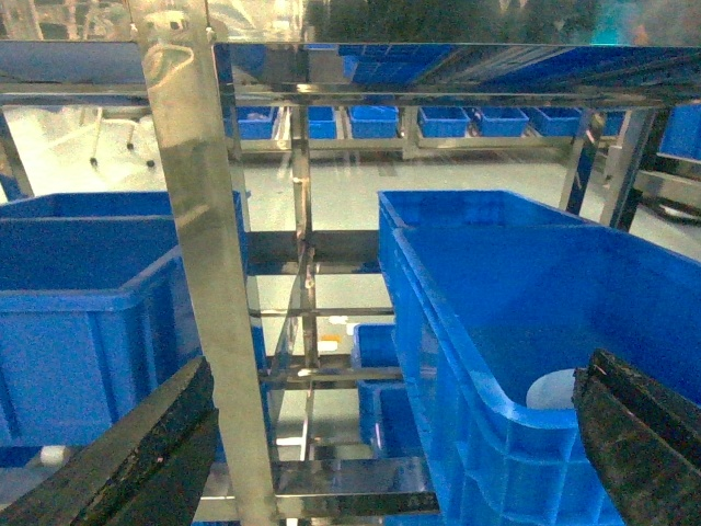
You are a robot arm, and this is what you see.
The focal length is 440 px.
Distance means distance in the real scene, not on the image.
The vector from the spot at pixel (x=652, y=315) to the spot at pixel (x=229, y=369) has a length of 528 mm.
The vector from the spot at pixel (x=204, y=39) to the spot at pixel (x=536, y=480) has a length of 299 mm.
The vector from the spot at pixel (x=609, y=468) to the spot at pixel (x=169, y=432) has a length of 87 mm.
